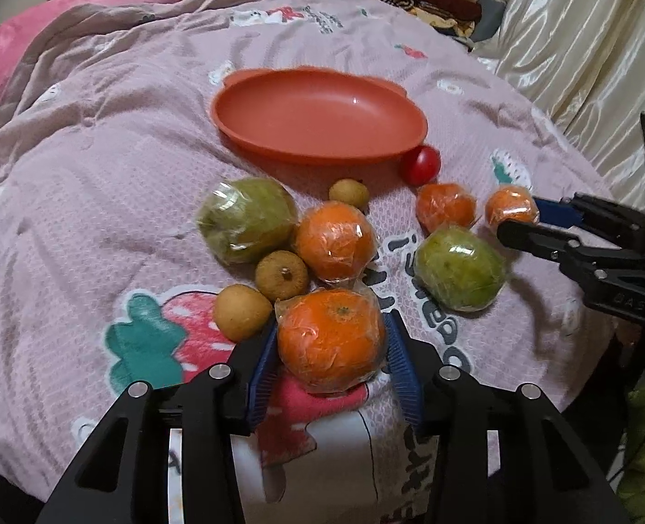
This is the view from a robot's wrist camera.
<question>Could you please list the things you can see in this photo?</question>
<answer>Oval dish, wrapped fruits, brown fruits, red tomato-like item, patterned cloth, black grippers, shiny curtain-like fabric.</answer>
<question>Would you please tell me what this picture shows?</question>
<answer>The picture shows a robot gripper's jaws around a plastic-wrapped orange fruit on a patterned pink cloth, with other produce and an oval dish nearby.</answer>
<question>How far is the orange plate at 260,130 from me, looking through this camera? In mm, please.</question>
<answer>178</answer>
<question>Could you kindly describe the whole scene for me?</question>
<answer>Several orange, green and brown fruits, some wrapped in clear plastic, lie on a pale pink cloth printed with strawberries and lettering, below a reddish-orange oval dish. A black gripper with blue pads reaches in from the bottom around a wrapped orange fruit, while a second black gripper reaches in from the right near a smaller wrapped orange one. Shiny cream fabric hangs in the upper right corner.</answer>
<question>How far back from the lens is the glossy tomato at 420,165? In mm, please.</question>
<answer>172</answer>
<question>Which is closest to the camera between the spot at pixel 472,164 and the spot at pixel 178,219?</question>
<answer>spot at pixel 178,219</answer>
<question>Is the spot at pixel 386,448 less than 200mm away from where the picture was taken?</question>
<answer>yes</answer>
